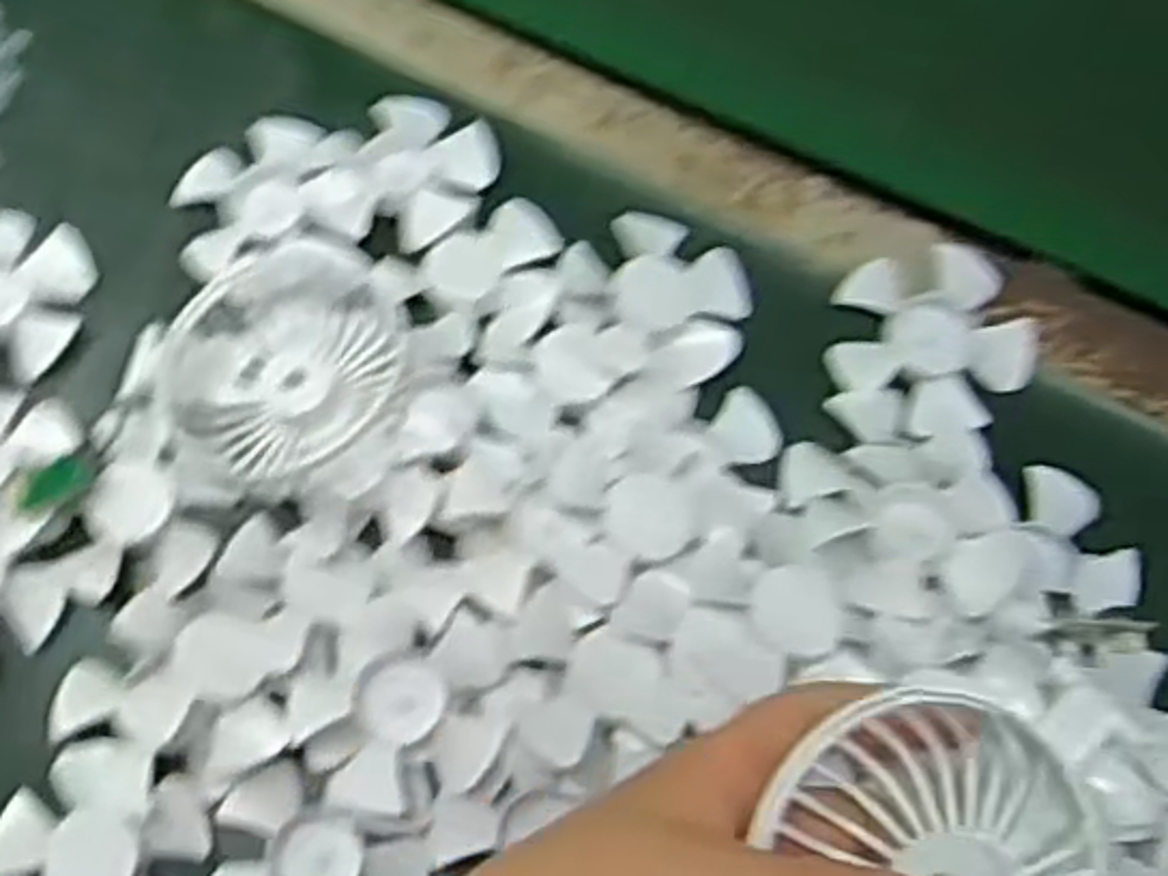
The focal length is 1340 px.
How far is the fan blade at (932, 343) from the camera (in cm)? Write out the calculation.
Opposite edges: (824, 354), (1039, 352)
Physical span ≈ 7.8 cm
Span in the image = √((1039 - 824)² + (354 - 352)²) = 215 px
Depth = focal length × physical span / span in the image = 1340 × 7.8 / 215 = 48.6 cm
